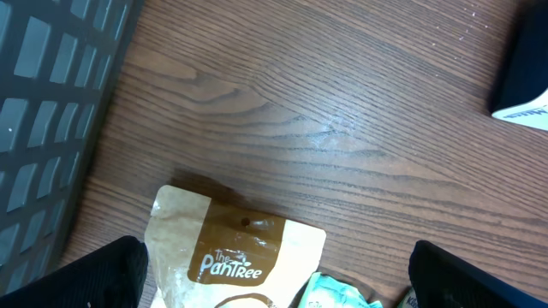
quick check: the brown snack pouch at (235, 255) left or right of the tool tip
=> left
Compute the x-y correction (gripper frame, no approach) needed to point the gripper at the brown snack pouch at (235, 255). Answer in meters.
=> 0.032 left; 0.102 down
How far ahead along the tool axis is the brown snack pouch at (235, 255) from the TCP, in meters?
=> 0.097
